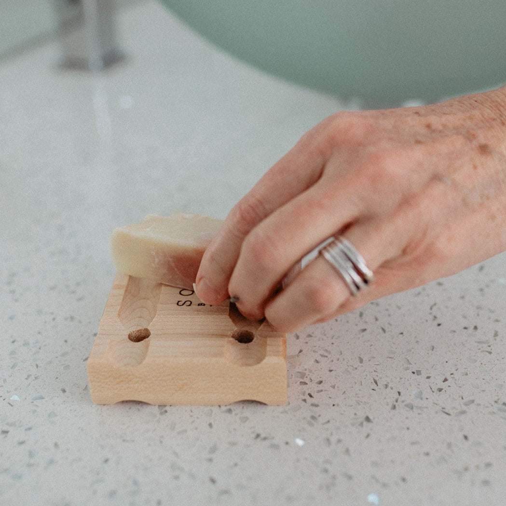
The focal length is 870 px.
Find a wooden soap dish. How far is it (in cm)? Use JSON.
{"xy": [182, 350], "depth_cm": 35.4}
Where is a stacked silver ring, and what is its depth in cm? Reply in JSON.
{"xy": [348, 264], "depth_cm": 32.6}
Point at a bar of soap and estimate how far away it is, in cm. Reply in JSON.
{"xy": [163, 247], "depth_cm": 38.7}
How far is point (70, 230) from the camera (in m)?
0.507
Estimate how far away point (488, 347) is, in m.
0.394
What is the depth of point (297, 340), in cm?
39.7
